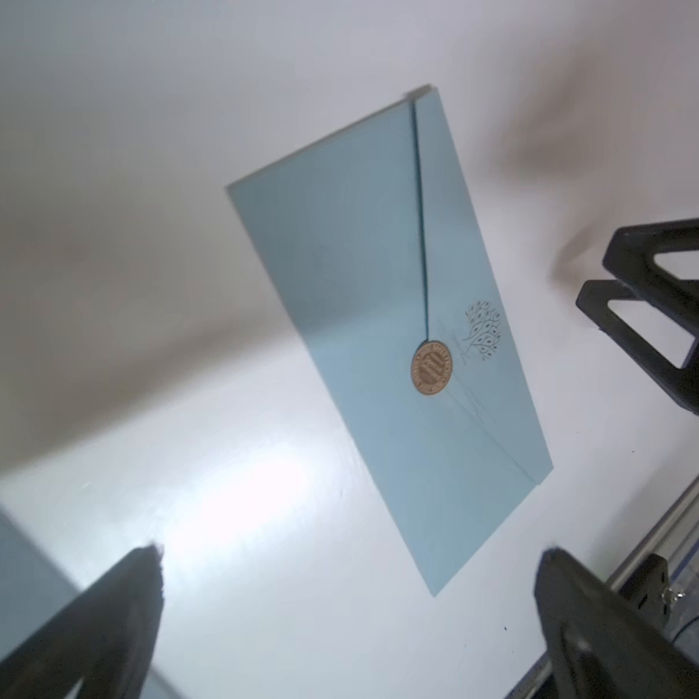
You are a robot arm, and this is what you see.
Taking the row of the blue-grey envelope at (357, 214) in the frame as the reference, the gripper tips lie below it.
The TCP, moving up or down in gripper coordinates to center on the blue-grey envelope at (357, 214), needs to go 6 centimeters up.
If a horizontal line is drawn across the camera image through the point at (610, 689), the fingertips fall above it.
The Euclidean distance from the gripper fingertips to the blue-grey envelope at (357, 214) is 13 centimeters.
